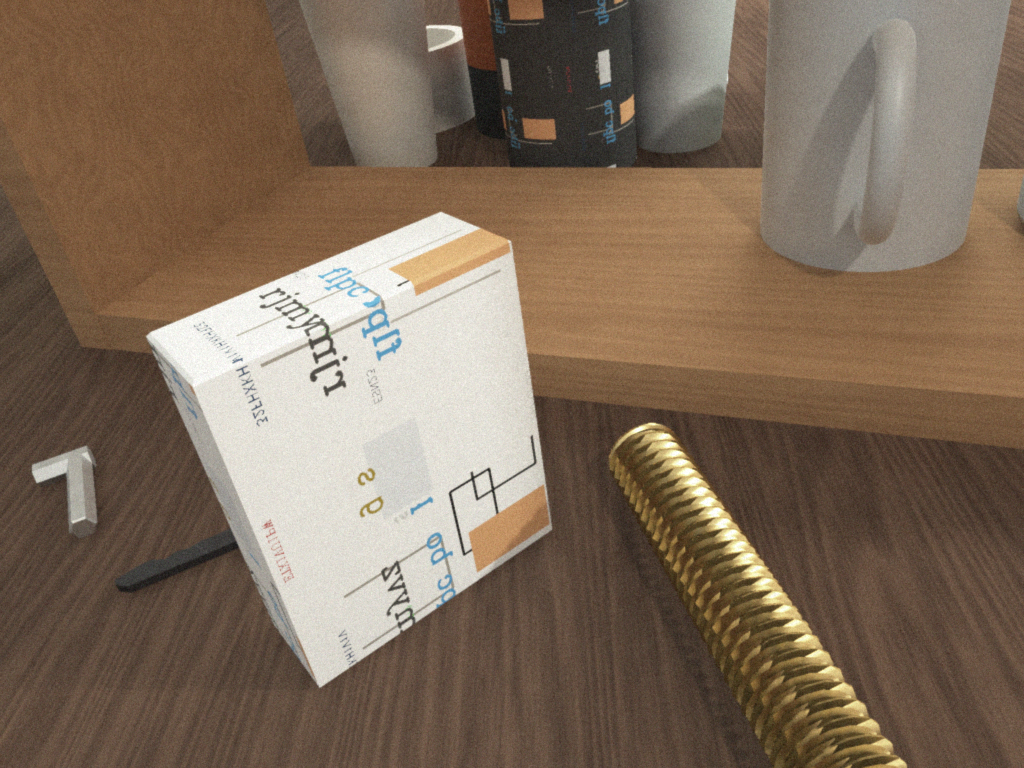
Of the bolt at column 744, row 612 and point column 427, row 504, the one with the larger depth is point column 427, row 504.
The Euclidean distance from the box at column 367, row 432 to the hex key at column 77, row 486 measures 13.4 cm.
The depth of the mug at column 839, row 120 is 25.2 cm.
